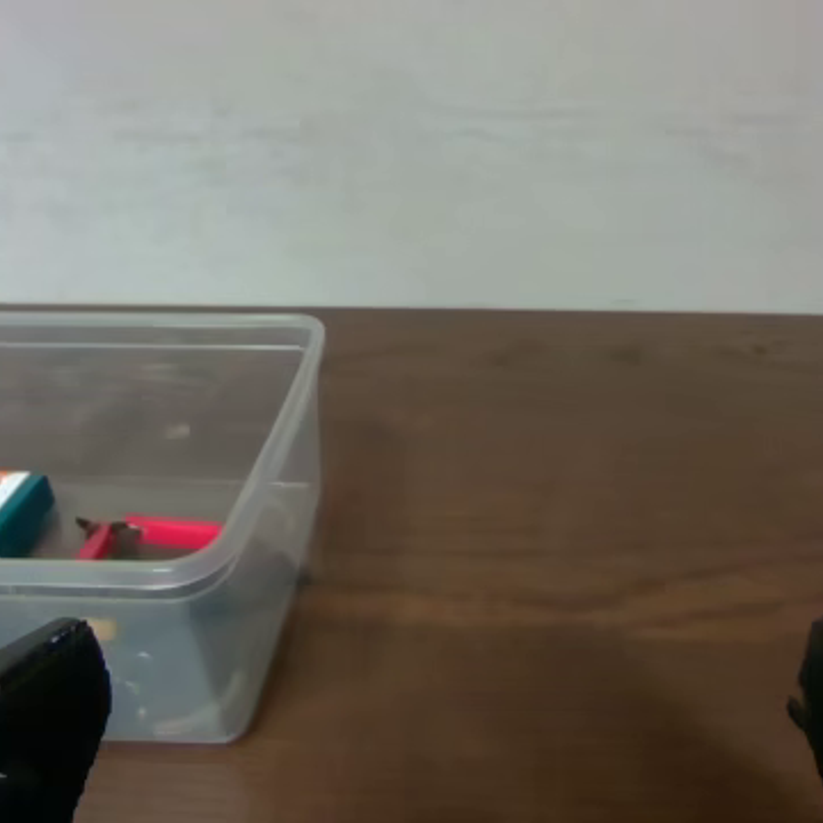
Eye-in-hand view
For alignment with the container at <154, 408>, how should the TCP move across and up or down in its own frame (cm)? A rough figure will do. left by 16 cm and down by 10 cm
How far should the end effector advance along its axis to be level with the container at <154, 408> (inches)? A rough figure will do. 12 in
